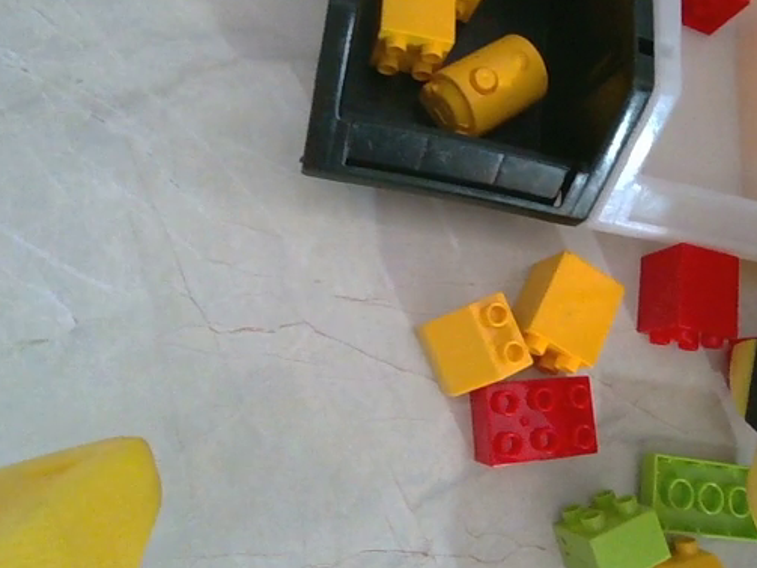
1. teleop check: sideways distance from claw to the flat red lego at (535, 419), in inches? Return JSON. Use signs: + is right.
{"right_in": 1.4}
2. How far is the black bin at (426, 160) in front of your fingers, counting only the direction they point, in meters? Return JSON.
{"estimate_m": 0.154}
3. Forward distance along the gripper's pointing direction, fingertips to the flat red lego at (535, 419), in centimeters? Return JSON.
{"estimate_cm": 11.6}
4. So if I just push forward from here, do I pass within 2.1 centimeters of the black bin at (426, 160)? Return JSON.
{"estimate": true}
